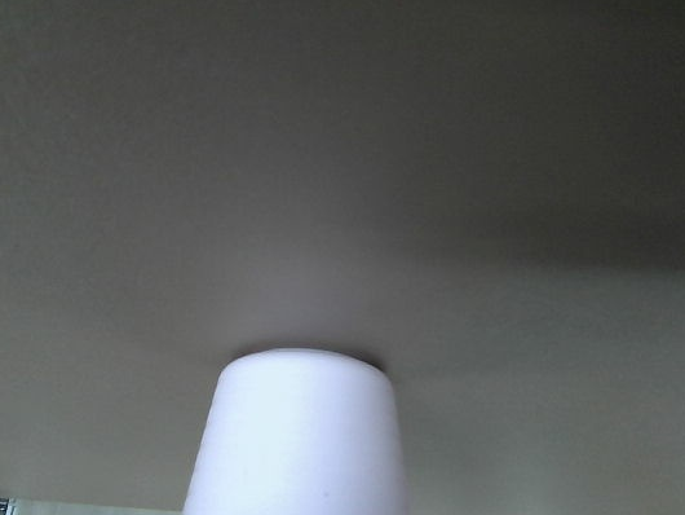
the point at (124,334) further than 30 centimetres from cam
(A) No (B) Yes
A
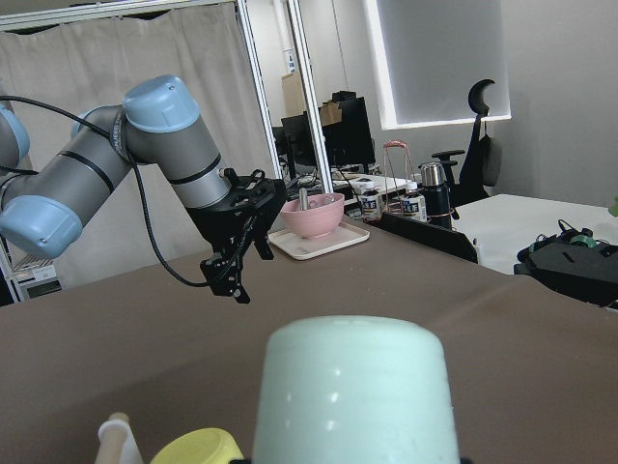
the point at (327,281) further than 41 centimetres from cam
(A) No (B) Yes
B
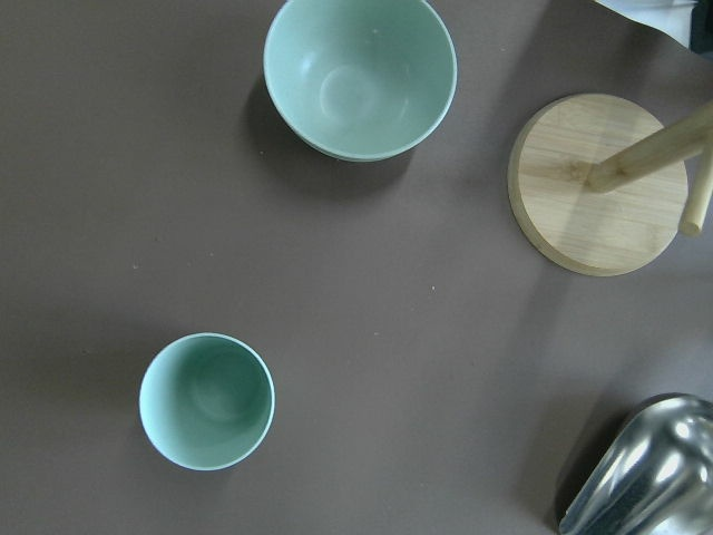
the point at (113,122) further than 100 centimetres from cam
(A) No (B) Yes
A
